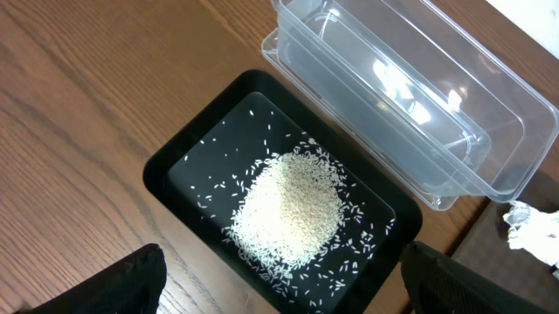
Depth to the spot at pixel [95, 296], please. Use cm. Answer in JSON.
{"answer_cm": 6.5}
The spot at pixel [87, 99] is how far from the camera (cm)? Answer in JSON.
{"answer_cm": 34.4}
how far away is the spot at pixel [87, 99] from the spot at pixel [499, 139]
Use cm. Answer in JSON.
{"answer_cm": 50.9}
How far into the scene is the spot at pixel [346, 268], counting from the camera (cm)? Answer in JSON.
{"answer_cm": 33.3}
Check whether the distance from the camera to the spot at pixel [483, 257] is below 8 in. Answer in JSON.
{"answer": false}
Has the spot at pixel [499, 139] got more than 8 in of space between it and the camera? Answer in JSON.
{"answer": true}
